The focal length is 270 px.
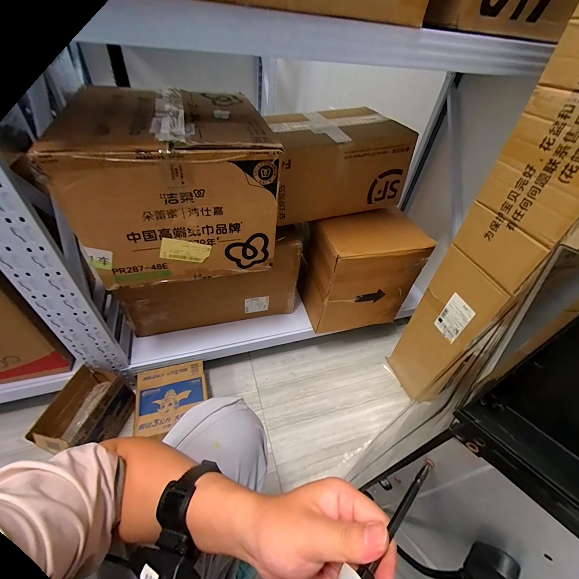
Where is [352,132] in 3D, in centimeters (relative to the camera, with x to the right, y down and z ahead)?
(17.5, -43.5, 75.9)

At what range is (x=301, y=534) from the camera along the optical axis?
0.20m

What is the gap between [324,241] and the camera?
0.77m

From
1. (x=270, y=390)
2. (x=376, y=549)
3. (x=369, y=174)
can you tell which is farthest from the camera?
(x=270, y=390)

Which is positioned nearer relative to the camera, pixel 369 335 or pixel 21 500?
pixel 21 500

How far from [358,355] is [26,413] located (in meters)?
1.12

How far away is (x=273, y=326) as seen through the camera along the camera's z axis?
968 millimetres

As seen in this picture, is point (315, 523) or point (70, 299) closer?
point (315, 523)

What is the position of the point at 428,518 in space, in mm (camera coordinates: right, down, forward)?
(159, 261, 313)

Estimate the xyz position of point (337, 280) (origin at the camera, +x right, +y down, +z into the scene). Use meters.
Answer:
(0.138, -0.026, 0.776)

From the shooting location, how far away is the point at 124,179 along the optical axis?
1.590 ft

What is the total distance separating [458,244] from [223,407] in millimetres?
655

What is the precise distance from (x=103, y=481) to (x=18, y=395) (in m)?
0.77

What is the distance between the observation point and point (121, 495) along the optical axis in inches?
11.61

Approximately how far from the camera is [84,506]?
255 millimetres

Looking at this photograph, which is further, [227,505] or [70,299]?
[70,299]

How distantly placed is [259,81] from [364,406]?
2305 millimetres

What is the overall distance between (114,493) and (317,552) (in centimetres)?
23.0

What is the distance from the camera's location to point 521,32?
51.5 centimetres

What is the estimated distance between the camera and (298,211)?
0.78 m

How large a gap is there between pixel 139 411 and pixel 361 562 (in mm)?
796

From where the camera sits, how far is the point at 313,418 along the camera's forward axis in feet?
2.94

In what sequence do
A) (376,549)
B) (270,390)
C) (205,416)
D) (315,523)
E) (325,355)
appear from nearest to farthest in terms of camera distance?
(376,549), (315,523), (205,416), (270,390), (325,355)
